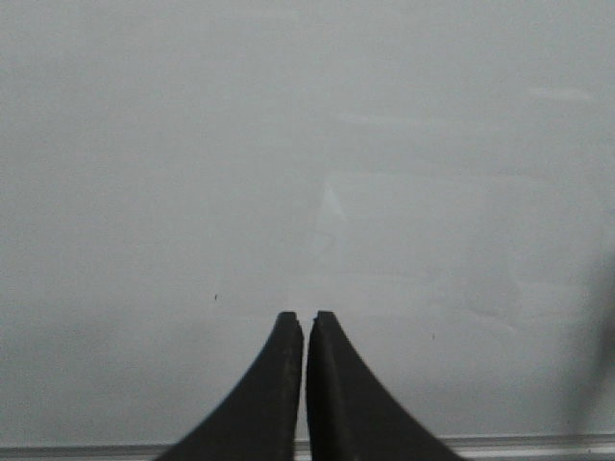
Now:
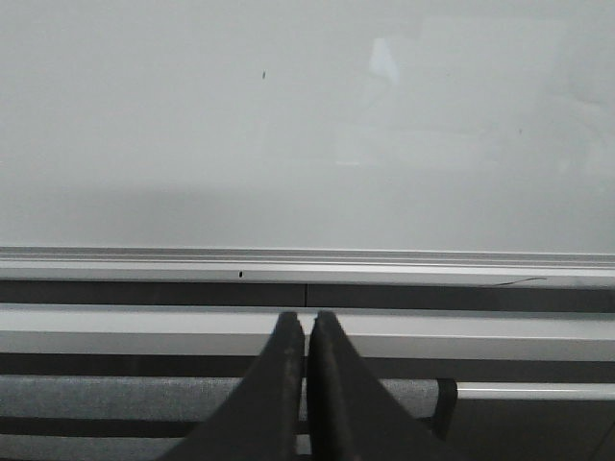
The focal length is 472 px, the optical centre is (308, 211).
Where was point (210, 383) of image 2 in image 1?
out of view
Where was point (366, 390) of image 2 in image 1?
on the gripper
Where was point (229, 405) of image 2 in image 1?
on the gripper
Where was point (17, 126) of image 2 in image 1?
out of view
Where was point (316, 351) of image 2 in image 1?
on the gripper
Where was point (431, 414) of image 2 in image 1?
out of view
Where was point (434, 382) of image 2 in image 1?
out of view
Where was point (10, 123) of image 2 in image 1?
out of view
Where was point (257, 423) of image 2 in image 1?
on the gripper
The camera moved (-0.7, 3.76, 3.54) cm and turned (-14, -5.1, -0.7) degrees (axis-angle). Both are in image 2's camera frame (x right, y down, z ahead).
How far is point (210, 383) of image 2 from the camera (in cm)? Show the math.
Match in image 1: out of view, so can't triangulate
Depth by eye ≈ 26.4 cm
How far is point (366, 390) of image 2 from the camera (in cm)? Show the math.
Match in image 1: it moves with the camera, so can't triangulate
Depth by eye ≈ 8.0 cm
